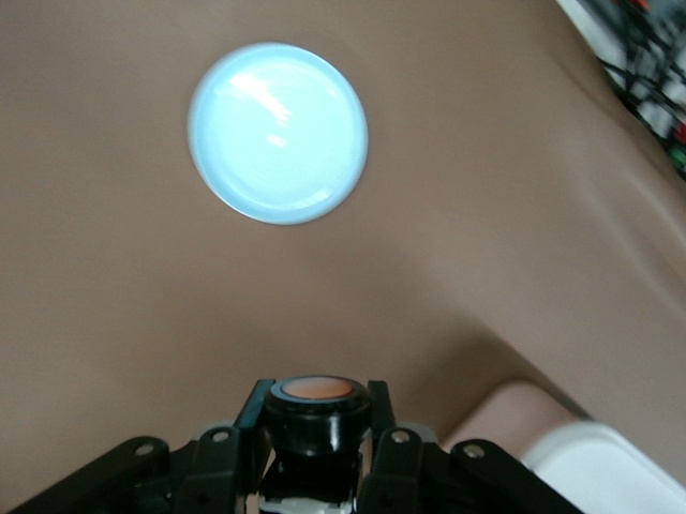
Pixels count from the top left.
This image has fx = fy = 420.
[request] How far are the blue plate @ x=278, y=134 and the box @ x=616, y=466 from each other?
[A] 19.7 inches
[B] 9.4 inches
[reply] [A]
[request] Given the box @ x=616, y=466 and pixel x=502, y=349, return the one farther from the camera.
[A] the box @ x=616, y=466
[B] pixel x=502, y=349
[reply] [B]
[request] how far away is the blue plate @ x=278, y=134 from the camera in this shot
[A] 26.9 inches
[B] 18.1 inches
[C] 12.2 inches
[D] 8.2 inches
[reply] [B]
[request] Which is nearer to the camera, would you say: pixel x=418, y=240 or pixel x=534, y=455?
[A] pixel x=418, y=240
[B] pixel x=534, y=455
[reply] [B]
